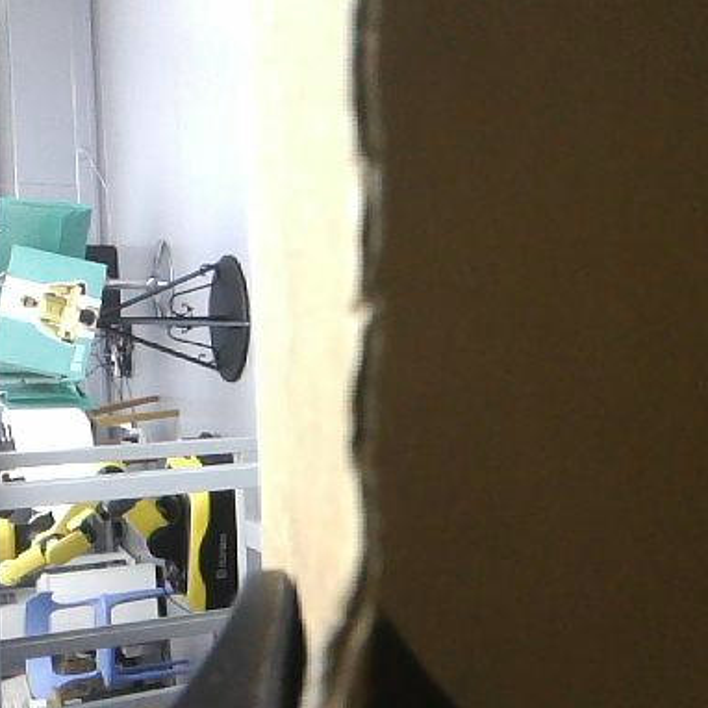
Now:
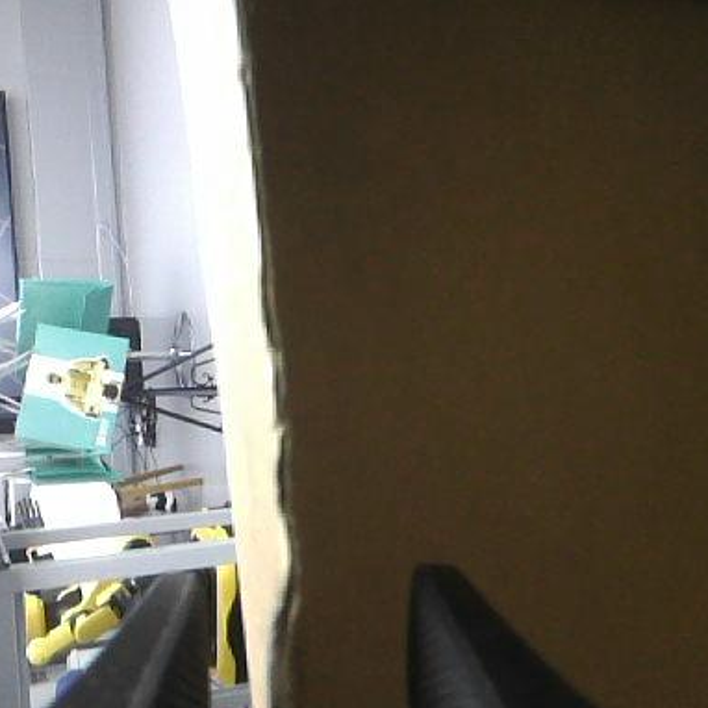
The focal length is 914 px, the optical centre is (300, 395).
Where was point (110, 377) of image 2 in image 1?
[86, 302]
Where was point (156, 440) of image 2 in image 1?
[132, 370]
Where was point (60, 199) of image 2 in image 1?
[39, 119]
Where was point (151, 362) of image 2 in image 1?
[128, 290]
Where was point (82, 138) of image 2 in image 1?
[63, 55]
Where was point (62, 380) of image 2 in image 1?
[37, 304]
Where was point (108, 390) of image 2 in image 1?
[84, 315]
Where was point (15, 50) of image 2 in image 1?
out of view
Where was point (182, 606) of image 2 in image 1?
on the gripper
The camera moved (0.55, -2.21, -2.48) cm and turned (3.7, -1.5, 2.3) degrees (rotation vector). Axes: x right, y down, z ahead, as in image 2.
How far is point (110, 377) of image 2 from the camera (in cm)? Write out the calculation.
In image 1: (86, 302)
Lens distortion: small
With the camera's turn undone = (86, 302) rotated by (-3.7, 1.5, -2.3) degrees = (110, 370)
Shift in y = 370 − 377 = -7 px, too small to triangulate
Depth ≈ 291.0 cm
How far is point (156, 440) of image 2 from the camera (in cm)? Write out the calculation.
In image 1: (132, 370)
Lens distortion: small
With the camera's turn undone = (132, 370) rotated by (-3.7, 1.5, -2.3) degrees = (157, 435)
Shift in y = 435 − 440 = -5 px, too small to triangulate
Depth ≈ 474.1 cm
